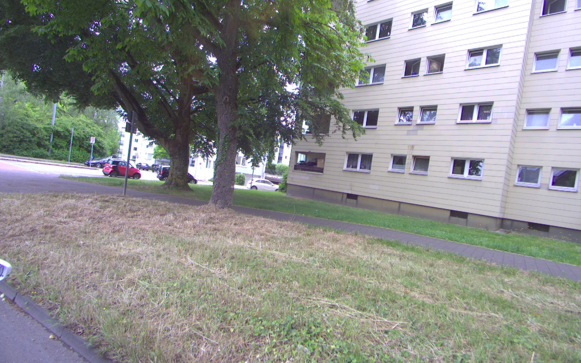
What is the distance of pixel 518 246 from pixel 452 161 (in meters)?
6.71

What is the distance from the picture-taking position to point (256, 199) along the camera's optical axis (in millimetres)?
16064

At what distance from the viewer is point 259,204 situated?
550 inches

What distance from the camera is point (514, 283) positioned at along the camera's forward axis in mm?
4809

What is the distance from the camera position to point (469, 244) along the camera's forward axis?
901cm

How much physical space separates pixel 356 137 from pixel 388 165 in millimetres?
3319

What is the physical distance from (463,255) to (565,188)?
11.1m

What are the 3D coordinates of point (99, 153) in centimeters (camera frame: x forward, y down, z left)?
(4169, -485, 2692)

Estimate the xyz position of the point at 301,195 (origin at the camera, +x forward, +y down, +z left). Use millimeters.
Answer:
(21708, 417, -714)

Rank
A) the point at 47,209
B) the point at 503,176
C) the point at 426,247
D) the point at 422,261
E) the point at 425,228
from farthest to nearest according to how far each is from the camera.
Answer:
the point at 503,176 → the point at 425,228 → the point at 426,247 → the point at 47,209 → the point at 422,261

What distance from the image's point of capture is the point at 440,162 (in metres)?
15.5

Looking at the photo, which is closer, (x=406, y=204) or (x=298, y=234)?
(x=298, y=234)

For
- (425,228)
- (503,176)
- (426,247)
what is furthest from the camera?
(503,176)

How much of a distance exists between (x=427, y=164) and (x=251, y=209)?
10.2 metres

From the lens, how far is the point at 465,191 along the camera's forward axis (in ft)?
48.0

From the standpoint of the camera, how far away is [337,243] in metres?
6.03

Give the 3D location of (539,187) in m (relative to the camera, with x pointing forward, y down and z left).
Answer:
(13.87, -0.09, -11.49)

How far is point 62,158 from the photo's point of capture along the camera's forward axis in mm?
37080

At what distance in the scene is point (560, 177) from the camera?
15.4 metres

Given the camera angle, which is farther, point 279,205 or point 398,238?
point 279,205

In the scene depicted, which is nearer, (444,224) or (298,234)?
(298,234)

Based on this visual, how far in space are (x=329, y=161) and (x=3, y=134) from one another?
36974mm

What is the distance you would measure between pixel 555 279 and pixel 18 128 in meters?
45.2
